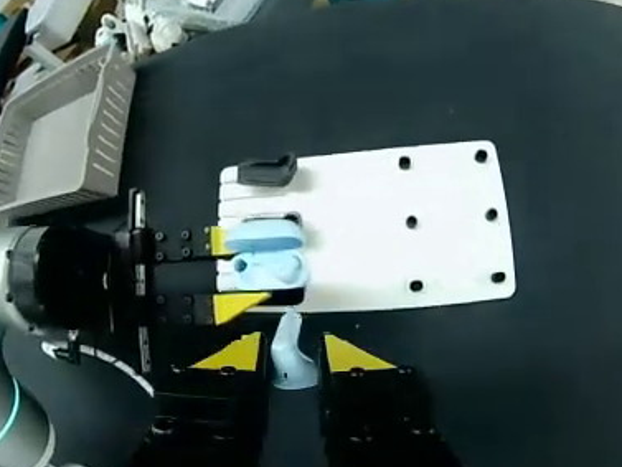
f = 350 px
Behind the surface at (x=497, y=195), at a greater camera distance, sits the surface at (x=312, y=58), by 87 mm.
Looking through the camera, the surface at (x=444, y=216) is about 317 mm away.
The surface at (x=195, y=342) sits 359 mm from the camera.
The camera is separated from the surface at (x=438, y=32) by 363 mm.
